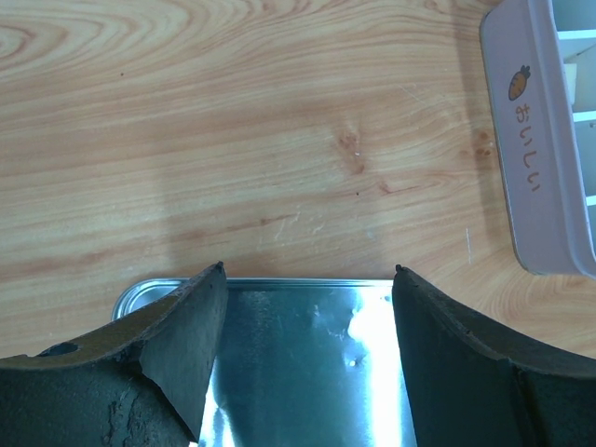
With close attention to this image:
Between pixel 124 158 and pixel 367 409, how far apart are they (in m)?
0.20

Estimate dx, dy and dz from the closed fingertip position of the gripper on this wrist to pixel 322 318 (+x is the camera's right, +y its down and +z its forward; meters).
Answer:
(0.010, 0.036, 0.080)

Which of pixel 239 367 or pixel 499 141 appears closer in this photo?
pixel 239 367

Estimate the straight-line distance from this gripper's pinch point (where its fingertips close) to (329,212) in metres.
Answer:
0.09

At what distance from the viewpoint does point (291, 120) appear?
23.8 cm

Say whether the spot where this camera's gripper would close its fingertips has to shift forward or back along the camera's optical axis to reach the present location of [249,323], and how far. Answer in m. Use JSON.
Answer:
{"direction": "forward", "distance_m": 0.075}

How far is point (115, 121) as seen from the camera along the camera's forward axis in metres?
0.22

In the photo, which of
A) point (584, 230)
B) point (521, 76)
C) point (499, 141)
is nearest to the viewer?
point (584, 230)

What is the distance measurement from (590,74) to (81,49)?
0.961 ft

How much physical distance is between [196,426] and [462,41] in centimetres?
26.8

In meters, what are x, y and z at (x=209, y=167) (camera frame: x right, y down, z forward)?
(-0.050, -0.032, 0.229)

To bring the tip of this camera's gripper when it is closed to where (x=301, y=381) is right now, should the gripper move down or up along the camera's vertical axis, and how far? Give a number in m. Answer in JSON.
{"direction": "down", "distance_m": 0.070}

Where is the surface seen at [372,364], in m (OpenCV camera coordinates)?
(0.044, 0.082, 0.231)

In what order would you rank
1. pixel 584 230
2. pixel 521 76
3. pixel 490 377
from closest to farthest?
1. pixel 490 377
2. pixel 584 230
3. pixel 521 76

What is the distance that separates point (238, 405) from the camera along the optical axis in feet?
0.72

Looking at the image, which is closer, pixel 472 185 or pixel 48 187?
pixel 48 187

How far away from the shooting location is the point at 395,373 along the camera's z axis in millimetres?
233

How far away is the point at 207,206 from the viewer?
22.7cm

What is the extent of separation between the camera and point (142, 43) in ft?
0.75

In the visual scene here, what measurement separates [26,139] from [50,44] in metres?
0.05

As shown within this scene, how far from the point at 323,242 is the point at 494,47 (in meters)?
0.17

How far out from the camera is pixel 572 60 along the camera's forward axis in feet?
0.79

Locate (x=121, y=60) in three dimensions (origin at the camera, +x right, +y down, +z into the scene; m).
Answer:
(-0.098, -0.090, 0.225)

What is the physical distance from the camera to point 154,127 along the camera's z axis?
0.741 ft

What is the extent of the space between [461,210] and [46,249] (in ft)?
0.78

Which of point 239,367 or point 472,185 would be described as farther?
point 472,185

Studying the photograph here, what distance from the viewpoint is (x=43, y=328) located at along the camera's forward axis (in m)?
0.21
